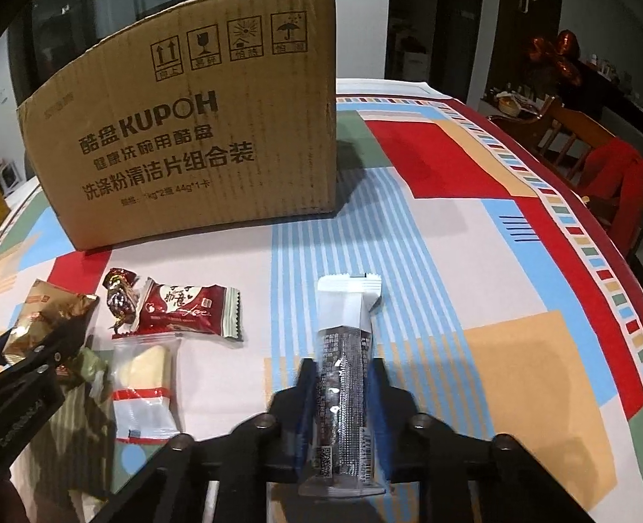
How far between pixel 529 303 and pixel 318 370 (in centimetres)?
13.3

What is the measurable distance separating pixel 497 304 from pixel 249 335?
0.138m

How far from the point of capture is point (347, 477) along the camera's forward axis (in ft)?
0.262

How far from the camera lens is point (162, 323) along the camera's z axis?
5.12 inches

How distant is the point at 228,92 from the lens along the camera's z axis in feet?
0.400

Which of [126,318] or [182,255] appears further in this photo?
[182,255]

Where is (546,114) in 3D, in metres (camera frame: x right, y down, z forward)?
(0.553, -0.398, 0.481)

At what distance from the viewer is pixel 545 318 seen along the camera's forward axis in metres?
0.130

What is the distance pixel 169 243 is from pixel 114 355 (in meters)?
0.092

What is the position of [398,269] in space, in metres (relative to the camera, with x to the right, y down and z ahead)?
(0.044, 0.004, 0.160)

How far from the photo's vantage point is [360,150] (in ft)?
0.873

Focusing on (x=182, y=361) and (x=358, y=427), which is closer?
(x=358, y=427)

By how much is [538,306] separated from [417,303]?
8.2cm

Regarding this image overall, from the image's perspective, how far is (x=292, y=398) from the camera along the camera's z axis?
0.087 metres

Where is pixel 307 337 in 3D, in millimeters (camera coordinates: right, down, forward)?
(-7, 37, 134)

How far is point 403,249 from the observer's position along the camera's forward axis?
17.0 cm

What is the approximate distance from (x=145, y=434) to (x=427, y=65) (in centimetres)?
366.2

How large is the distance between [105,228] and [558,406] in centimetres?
31.6

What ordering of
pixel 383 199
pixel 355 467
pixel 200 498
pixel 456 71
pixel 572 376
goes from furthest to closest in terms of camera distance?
pixel 456 71
pixel 383 199
pixel 572 376
pixel 355 467
pixel 200 498

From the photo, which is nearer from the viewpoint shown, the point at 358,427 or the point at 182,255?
the point at 358,427

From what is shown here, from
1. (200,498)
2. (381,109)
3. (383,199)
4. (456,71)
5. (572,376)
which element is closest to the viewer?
(200,498)

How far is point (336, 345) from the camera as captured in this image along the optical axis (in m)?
0.115

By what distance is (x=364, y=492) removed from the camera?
77 millimetres
